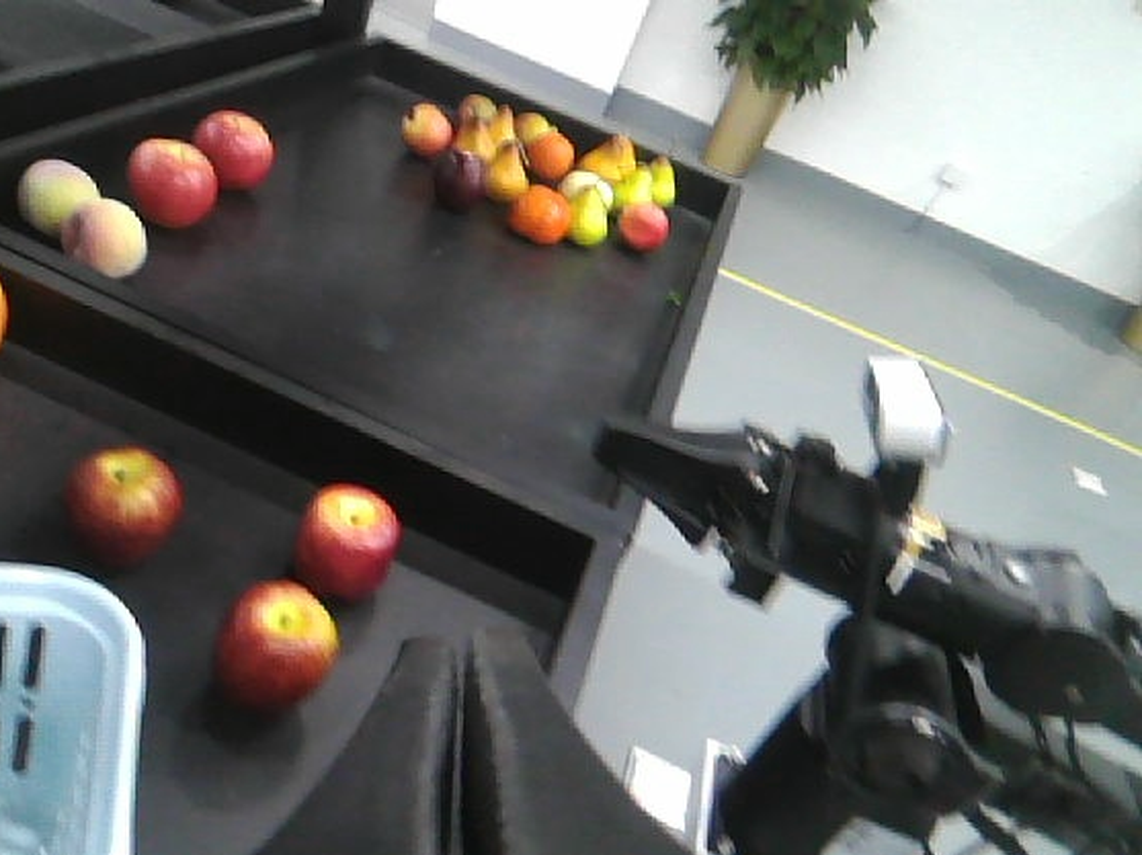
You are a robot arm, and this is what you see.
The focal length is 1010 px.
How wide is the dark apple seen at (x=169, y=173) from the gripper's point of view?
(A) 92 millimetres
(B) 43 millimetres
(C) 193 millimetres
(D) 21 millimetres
A
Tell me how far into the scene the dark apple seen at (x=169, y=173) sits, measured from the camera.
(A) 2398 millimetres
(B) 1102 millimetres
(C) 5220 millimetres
B
